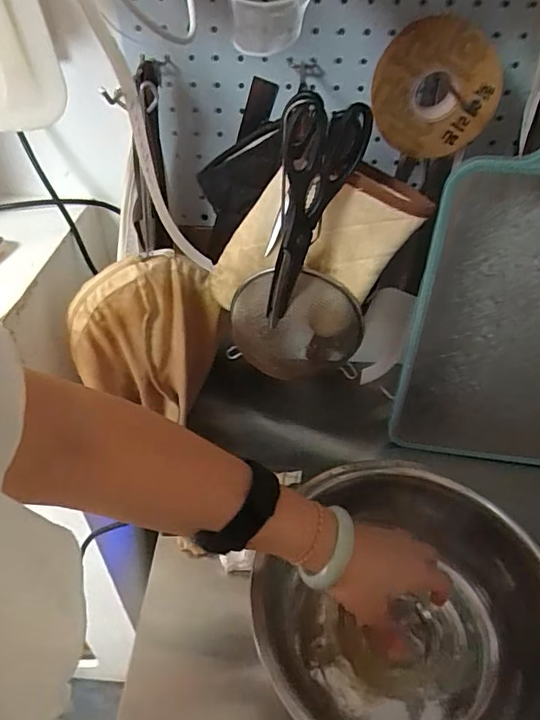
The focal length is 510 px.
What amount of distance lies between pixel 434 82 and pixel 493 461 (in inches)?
17.21

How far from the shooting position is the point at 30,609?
8.58 inches

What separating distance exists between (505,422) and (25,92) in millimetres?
580

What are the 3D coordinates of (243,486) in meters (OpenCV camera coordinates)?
(-0.018, 0.085, 0.346)

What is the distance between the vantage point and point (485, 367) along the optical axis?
544 mm

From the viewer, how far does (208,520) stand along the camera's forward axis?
33.8cm

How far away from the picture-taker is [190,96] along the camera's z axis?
573mm

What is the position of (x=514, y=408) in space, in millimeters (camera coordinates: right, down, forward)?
(277, 55, 580)

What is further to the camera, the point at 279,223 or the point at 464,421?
the point at 464,421

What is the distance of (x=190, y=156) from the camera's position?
61.5 cm

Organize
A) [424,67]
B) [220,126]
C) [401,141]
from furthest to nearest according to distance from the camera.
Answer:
[220,126]
[401,141]
[424,67]

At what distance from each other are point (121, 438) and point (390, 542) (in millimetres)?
264

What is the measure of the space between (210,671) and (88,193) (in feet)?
2.015

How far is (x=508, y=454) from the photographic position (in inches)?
24.81

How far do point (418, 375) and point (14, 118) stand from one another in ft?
1.493

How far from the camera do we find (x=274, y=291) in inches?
19.33

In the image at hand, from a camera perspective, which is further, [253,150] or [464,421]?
[464,421]

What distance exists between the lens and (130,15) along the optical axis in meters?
0.544

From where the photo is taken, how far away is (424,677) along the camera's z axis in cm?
44.4

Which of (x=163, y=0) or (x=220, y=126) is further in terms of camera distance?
(x=220, y=126)

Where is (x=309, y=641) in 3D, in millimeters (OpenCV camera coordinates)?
(34, 244, 444)

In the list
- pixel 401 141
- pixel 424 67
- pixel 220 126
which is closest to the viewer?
pixel 424 67

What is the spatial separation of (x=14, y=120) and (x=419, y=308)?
40.3 centimetres
